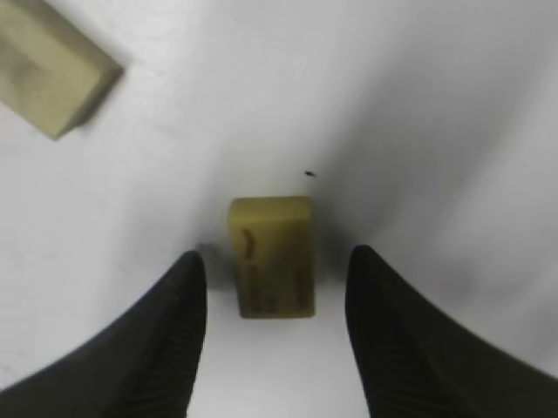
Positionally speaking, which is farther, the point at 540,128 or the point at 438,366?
the point at 540,128

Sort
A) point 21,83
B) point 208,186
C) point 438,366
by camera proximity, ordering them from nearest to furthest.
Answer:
point 438,366 < point 21,83 < point 208,186

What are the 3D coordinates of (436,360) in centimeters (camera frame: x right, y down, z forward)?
(2.5, 2.7, 6.9)

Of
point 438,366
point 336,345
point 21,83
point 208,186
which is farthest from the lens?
point 336,345

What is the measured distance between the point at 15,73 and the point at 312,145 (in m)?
0.065

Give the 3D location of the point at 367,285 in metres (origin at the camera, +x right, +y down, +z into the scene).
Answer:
(0.020, 0.022, 0.100)

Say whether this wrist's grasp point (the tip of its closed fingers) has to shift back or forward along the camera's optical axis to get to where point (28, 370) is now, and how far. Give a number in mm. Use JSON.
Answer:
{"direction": "forward", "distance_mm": 23}

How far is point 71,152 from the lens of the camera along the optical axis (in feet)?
0.349

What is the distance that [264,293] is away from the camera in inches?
4.46

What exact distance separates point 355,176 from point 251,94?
33 millimetres

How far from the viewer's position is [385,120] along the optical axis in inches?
3.94

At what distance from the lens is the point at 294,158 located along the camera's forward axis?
0.345 ft

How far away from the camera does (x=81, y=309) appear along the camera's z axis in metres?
0.130

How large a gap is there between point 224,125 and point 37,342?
3.83 inches

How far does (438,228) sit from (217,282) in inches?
2.49

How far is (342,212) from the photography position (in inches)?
4.42

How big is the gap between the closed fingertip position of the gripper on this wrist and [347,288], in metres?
0.020

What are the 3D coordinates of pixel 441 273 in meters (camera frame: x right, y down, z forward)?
(0.045, 0.023, 0.119)

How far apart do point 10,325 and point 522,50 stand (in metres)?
0.160

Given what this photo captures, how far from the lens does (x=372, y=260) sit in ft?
0.354

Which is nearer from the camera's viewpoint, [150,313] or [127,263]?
[150,313]

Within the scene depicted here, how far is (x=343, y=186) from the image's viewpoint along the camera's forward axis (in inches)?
4.27

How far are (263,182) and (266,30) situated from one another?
3.6 centimetres

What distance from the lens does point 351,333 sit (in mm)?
114

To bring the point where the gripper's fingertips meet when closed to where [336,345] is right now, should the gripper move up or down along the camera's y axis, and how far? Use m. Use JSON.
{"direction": "down", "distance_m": 0.022}

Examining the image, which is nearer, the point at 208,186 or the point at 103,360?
the point at 103,360

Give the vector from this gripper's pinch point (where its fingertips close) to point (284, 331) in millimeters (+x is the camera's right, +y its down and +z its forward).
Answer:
(2, 17, 10)
